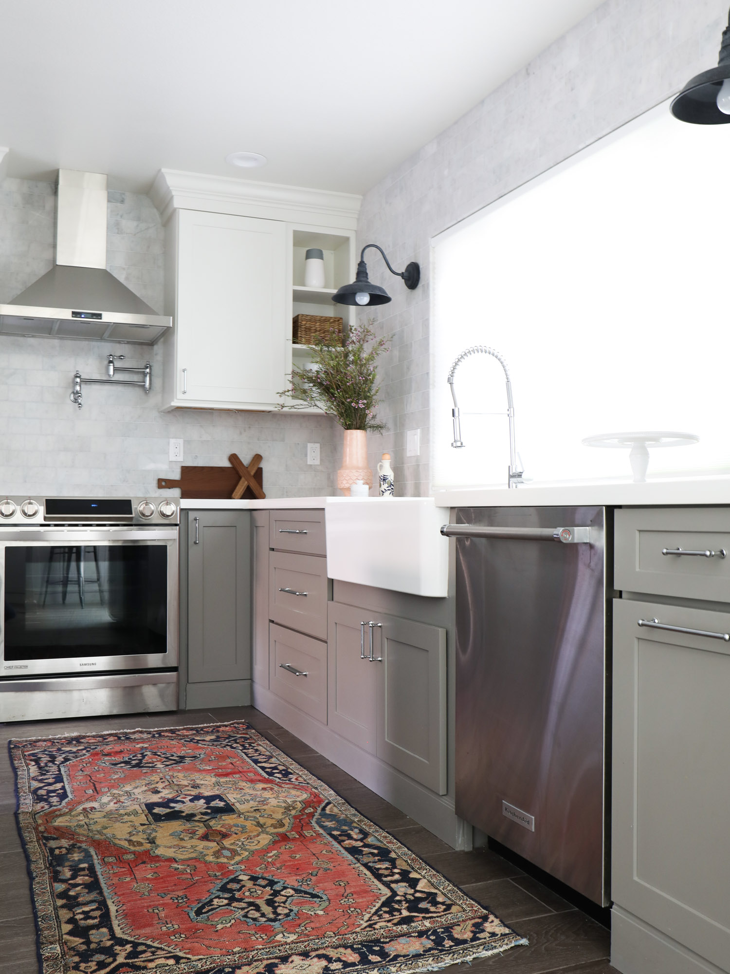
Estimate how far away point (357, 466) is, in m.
3.814
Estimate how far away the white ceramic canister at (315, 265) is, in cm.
432.8
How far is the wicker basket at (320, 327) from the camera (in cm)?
425.8
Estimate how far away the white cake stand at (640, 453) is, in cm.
197.9
